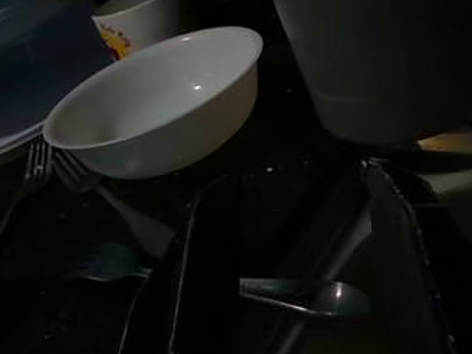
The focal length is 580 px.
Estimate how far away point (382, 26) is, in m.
0.284
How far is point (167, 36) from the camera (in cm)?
47.8
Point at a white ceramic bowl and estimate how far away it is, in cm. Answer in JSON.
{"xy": [167, 98], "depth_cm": 43.6}
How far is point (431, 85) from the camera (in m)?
0.298
